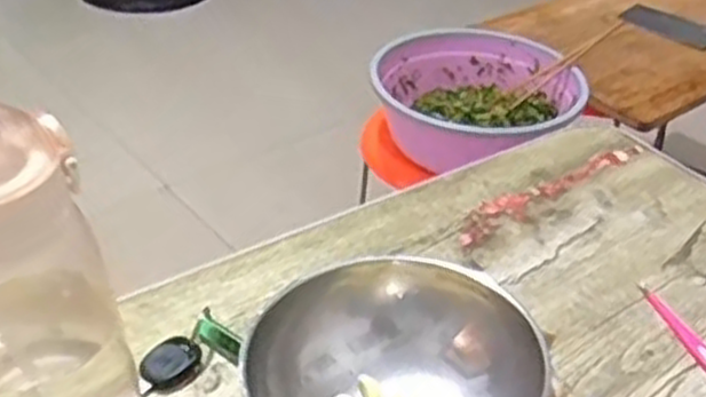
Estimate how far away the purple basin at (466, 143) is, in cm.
125.2
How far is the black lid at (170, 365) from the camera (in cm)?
49.2
